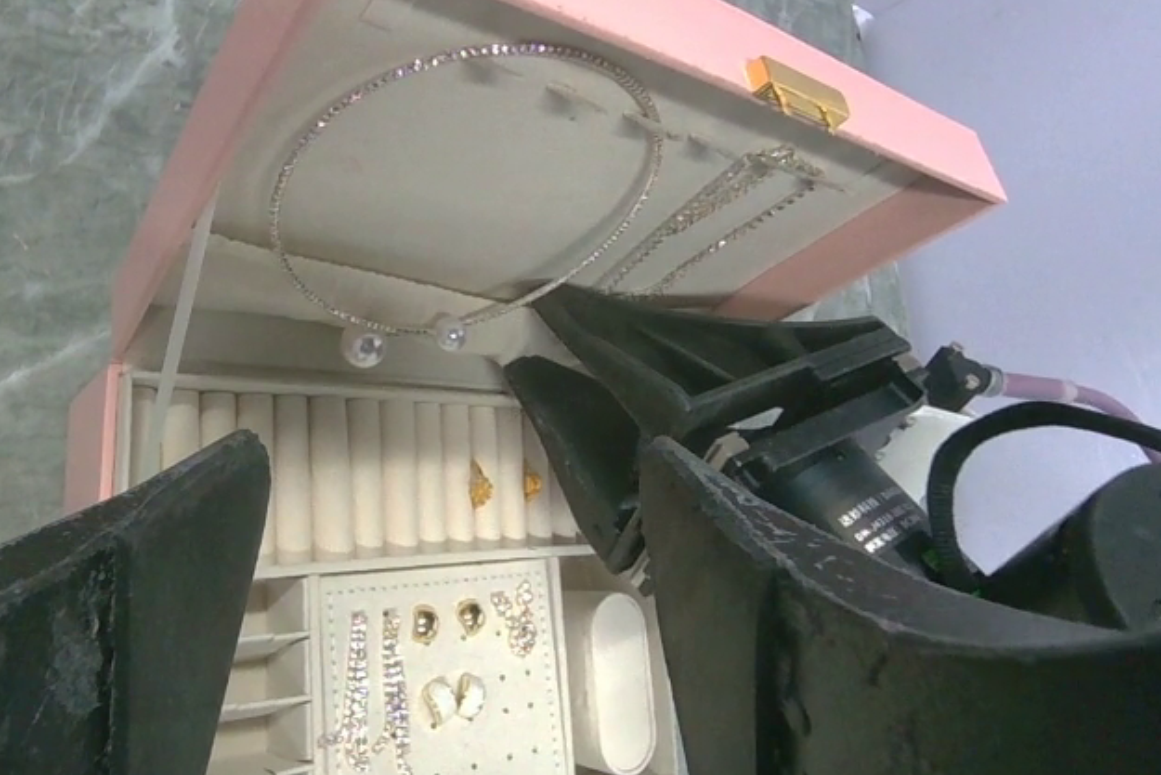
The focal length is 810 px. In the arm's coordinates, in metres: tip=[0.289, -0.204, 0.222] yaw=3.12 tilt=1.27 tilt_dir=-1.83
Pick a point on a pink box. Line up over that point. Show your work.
Pink box: pixel (467, 177)
Where the gripper would land: (145, 531)
Error right in the picture ≈ 0.027 m
Error up in the picture ≈ 0.084 m
Picture right, in the arm's axes = (cos(yaw), sin(yaw)) = (cos(3.12), sin(3.12)) = (-1.000, 0.022)
Picture up, in the arm's axes = (-sin(yaw), cos(yaw)) = (-0.022, -1.000)
Move = error right × picture right + error up × picture up = 0.027 × (-1.000, 0.022) + 0.084 × (-0.022, -1.000) = (-0.029, -0.083) m
New position = tip + move = (0.289, -0.204) + (-0.029, -0.083) = (0.260, -0.287) m
Length of the move = √((-0.029)² + (-0.083)²) = 0.088 m
Lined up already (within 0.02 m)? 0.088 ≥ 0.02, so no
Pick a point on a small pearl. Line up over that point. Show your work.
Small pearl: pixel (444, 329)
Where the gripper would land: (145, 531)
Error right in the picture ≈ 0.064 m
Error up in the picture ≈ 0.066 m
Picture right, in the arm's axes = (cos(yaw), sin(yaw)) = (cos(3.12), sin(3.12)) = (-1.000, 0.022)
Picture up, in the arm's axes = (-sin(yaw), cos(yaw)) = (-0.022, -1.000)
Move = error right × picture right + error up × picture up = 0.064 × (-1.000, 0.022) + 0.066 × (-0.022, -1.000) = (-0.065, -0.065) m
New position = tip + move = (0.289, -0.204) + (-0.065, -0.065) = (0.224, -0.269) m
Length of the move = √((-0.065)² + (-0.065)²) = 0.092 m
Lined up already (within 0.02 m)? 0.092 ≥ 0.02, so no
